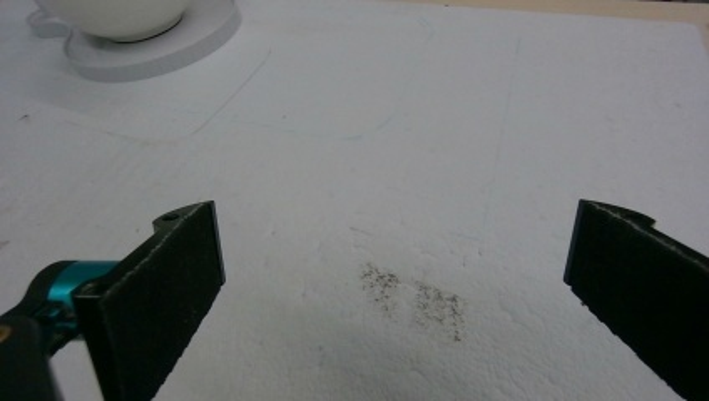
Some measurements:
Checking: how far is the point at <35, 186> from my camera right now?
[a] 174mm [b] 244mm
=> [b] 244mm
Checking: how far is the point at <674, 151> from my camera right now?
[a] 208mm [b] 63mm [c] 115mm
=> [a] 208mm
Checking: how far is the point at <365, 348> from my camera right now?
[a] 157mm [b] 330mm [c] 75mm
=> [a] 157mm
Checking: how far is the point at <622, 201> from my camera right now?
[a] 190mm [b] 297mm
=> [a] 190mm
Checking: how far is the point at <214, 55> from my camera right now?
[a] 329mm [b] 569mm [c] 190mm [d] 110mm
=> [a] 329mm
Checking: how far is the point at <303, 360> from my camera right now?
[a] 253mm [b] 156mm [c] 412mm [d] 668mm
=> [b] 156mm
